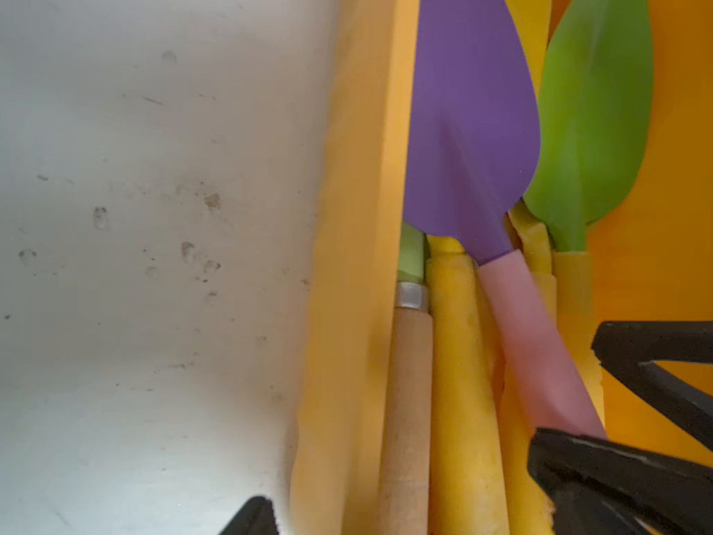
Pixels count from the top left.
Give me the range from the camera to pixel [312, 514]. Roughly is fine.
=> 0.13 m.
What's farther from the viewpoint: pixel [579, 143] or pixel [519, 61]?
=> Pixel [579, 143].
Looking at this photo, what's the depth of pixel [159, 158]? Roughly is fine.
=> 0.14 m.
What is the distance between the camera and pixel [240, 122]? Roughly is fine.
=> 0.15 m.
